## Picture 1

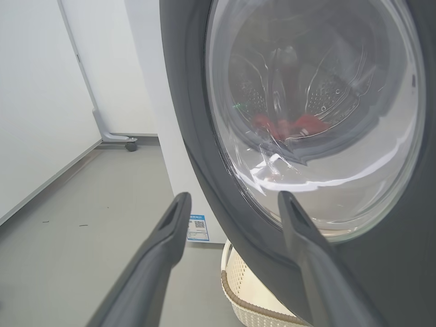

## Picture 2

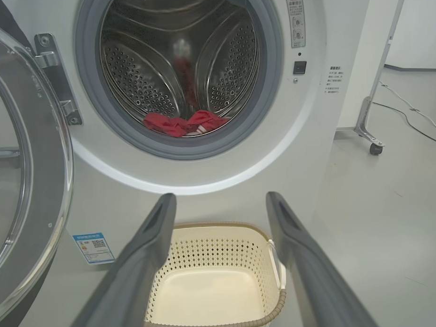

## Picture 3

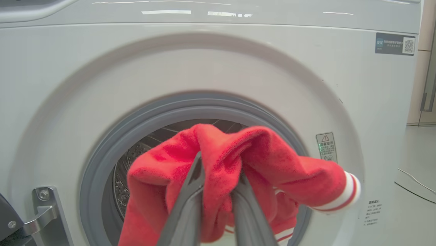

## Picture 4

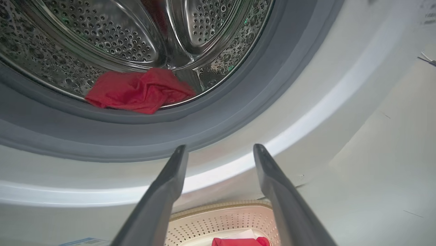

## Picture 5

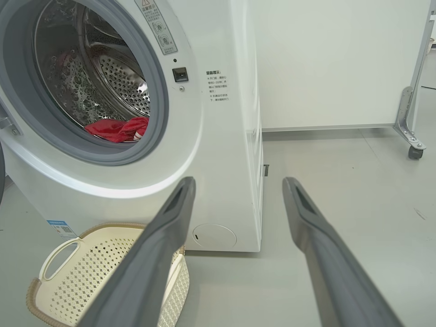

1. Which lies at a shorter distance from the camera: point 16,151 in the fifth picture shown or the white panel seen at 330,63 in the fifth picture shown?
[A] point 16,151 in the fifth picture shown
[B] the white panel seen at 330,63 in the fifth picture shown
A
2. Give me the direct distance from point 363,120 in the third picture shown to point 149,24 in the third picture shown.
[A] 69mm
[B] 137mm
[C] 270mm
C
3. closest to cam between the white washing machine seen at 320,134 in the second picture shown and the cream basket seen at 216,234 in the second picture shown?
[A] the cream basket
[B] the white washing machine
B
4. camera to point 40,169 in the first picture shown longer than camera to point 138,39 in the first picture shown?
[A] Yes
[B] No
A
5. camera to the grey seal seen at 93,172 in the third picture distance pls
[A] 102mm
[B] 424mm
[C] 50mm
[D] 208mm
D
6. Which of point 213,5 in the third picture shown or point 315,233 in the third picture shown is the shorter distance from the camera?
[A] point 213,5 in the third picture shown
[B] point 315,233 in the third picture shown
A
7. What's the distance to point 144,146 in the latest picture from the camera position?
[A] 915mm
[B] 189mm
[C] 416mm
C
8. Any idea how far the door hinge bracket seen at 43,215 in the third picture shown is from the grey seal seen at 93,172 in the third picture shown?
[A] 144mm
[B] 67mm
B
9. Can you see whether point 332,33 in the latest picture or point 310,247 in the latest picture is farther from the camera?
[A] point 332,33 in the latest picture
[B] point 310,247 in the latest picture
A
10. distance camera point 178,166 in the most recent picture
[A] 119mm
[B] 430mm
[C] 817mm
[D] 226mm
B
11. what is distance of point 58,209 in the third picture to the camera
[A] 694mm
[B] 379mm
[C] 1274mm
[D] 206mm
D
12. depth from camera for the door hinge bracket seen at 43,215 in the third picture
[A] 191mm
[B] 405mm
A
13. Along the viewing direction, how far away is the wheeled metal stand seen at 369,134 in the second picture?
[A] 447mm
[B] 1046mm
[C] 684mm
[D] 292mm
B
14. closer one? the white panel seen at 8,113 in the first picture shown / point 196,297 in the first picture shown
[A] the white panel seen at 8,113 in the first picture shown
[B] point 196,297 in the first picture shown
B
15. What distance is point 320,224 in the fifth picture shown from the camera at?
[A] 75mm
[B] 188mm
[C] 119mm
A
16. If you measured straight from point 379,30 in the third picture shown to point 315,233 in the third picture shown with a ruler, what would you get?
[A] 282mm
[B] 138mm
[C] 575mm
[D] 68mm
A
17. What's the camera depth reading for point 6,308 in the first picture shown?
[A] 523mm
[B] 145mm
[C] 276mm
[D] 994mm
A
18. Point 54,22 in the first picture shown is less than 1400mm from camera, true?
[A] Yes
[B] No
A
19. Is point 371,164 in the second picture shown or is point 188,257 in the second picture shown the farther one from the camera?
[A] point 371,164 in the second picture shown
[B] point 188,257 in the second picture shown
A
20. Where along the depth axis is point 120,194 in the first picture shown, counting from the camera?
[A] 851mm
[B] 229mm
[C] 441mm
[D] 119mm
A
